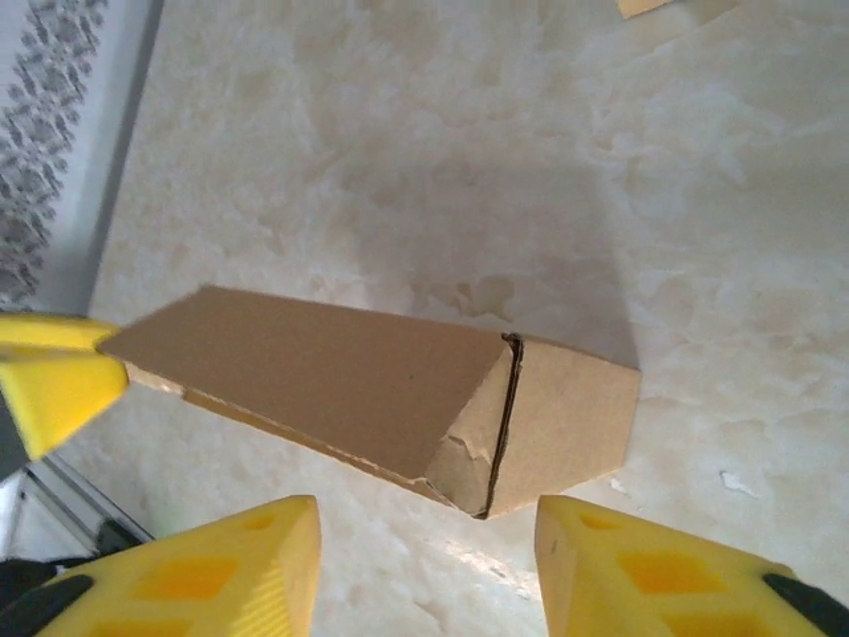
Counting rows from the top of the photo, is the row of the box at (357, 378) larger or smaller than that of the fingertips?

smaller

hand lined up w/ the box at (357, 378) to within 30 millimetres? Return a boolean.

true

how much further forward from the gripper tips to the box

~53 millimetres

